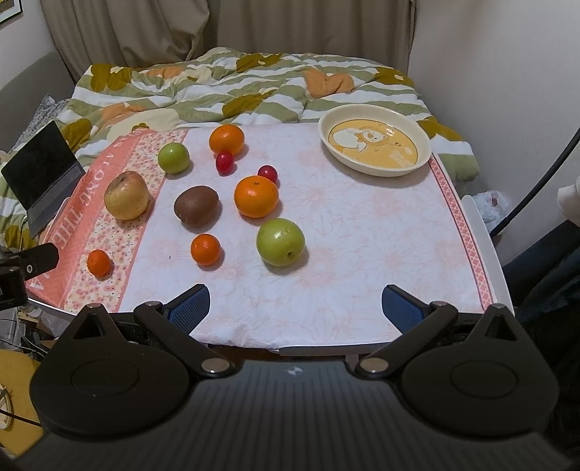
If the image were spun half a turn in its own plane, would the green apple at <281, 242> lie to the right or left of the yellow apple at <127, 193>?
=> left
If this photo were mirrored left-to-right, would the green apple at <281, 242> then appear to the right of the yellow apple at <127, 193>?
=> no
Stitching this image onto the right end of a panorama, would the kiwi sit nearer the stitch line than the far edge?
=> yes
